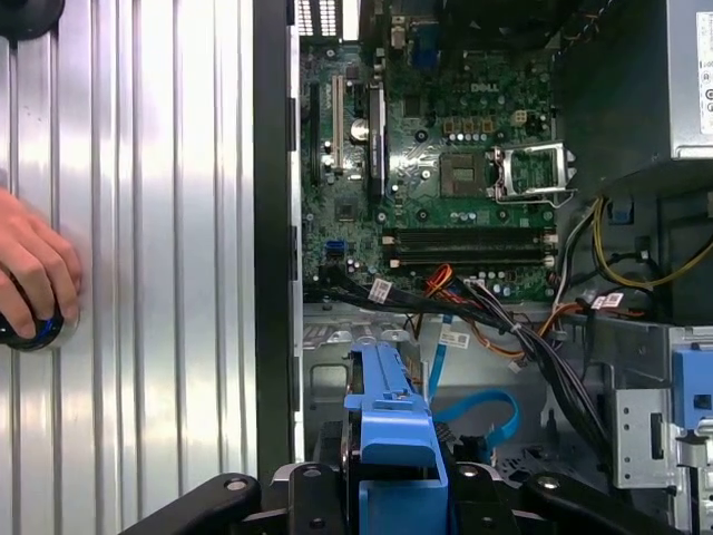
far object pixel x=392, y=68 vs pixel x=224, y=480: pixel x=392, y=68
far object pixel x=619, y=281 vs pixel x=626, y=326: pixel x=619, y=281
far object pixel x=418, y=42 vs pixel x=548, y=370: pixel x=418, y=42
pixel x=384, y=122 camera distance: 348mm
